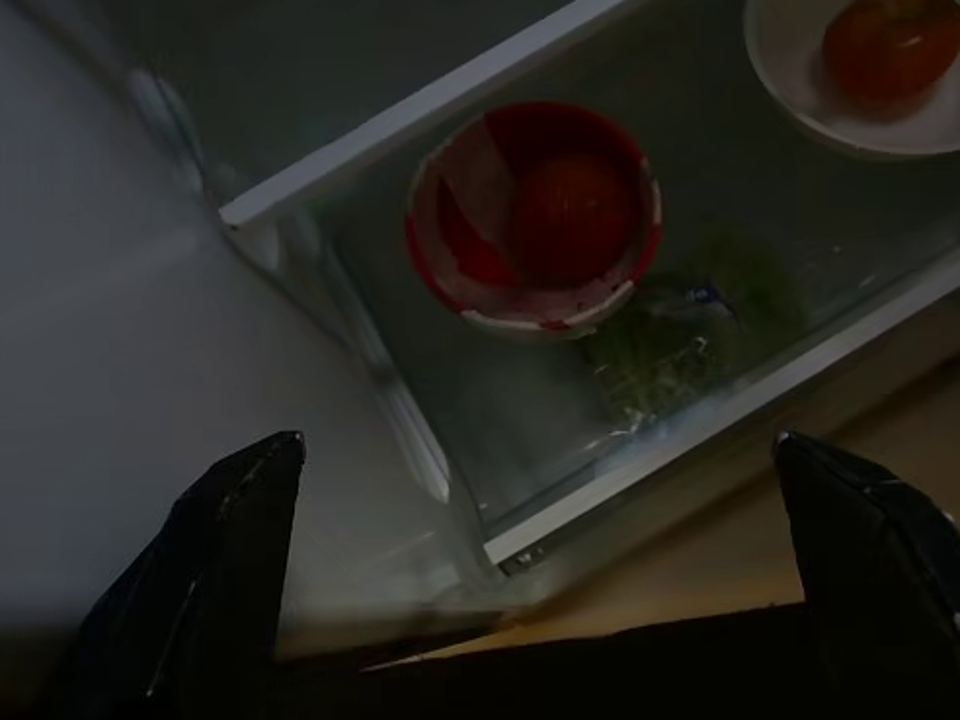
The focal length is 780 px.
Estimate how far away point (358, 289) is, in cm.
50.3
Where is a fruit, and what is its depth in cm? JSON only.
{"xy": [898, 38], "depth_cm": 39.8}
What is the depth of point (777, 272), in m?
0.538
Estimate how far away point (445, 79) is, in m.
0.248
